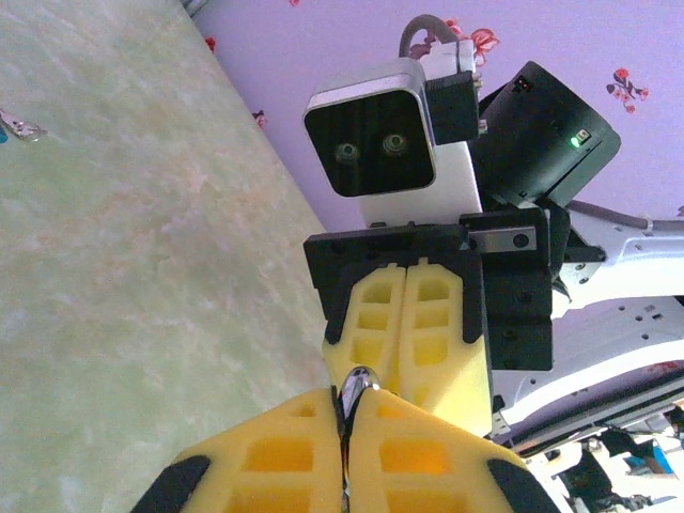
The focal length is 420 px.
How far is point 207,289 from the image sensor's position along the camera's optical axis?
1.261 feet

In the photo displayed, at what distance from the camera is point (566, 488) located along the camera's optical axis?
122.1 cm

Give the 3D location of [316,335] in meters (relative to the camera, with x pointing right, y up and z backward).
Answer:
(-0.031, -0.097, -0.515)

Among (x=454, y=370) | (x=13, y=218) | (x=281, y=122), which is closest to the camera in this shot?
(x=454, y=370)

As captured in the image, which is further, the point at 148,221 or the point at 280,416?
the point at 148,221

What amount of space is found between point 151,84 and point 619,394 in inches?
33.86

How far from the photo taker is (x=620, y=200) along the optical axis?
68.6 centimetres

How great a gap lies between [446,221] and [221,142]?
18.70 inches

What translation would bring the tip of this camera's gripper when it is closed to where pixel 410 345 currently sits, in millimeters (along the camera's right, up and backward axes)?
(20, 2, -34)

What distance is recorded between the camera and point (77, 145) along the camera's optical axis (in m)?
0.34

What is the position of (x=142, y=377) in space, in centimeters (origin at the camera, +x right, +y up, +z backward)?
(-13.2, -8.1, -27.7)

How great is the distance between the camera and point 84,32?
17.33 inches

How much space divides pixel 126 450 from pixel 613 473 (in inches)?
51.59

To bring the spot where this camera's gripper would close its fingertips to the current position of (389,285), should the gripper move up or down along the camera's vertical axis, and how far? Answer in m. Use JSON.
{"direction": "up", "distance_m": 0.019}

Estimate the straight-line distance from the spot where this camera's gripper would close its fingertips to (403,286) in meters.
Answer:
0.06

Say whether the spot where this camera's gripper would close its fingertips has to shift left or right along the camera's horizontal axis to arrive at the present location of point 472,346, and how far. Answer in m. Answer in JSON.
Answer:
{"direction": "right", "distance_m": 0.037}

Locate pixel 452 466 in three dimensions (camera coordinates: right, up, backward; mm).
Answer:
(17, -32, -63)

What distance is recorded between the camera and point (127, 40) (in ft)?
1.68

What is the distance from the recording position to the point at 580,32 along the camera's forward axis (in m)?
0.66

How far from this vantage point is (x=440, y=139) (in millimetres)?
154

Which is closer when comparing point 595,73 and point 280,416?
point 280,416

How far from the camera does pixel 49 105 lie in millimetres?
339

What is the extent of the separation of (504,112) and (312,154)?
604 millimetres

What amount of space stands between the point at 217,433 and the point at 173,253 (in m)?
0.16

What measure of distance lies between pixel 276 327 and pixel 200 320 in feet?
0.35

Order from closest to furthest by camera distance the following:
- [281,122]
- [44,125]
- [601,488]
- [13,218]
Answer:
[13,218] < [44,125] < [281,122] < [601,488]
